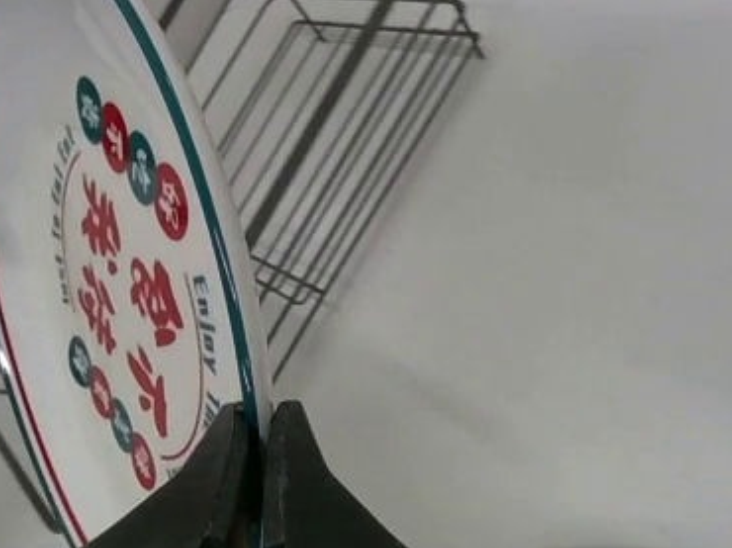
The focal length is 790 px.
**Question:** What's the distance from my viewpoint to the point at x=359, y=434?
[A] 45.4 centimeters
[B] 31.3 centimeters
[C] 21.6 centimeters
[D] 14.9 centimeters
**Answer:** A

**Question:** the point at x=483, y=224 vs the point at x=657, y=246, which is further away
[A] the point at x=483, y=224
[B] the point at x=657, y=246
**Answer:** A

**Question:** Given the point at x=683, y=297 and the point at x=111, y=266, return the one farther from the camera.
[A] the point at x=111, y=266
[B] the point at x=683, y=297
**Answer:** B

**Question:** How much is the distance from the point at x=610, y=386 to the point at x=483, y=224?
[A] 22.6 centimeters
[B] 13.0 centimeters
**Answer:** B

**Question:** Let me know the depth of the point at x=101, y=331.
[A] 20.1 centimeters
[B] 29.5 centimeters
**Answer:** A

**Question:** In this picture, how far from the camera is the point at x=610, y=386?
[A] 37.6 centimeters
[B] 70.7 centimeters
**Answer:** A

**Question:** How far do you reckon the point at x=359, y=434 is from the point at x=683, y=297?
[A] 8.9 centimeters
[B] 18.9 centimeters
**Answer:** B

